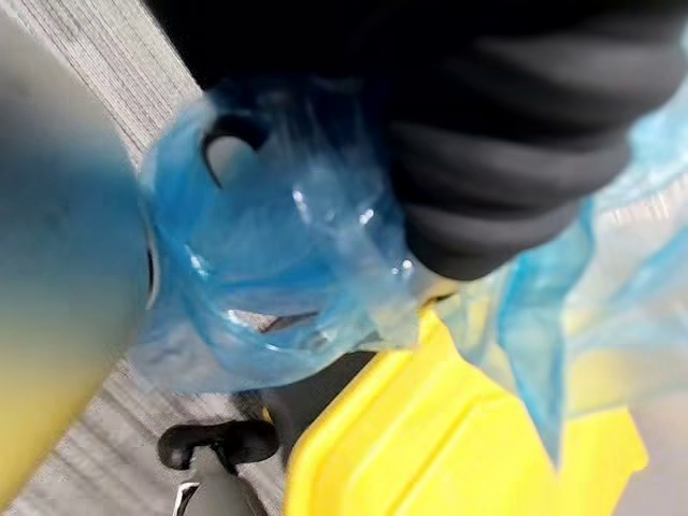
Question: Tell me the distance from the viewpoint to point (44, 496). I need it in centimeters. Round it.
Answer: 47 cm

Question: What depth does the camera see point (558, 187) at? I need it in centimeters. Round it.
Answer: 5 cm

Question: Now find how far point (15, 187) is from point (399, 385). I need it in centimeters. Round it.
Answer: 19 cm

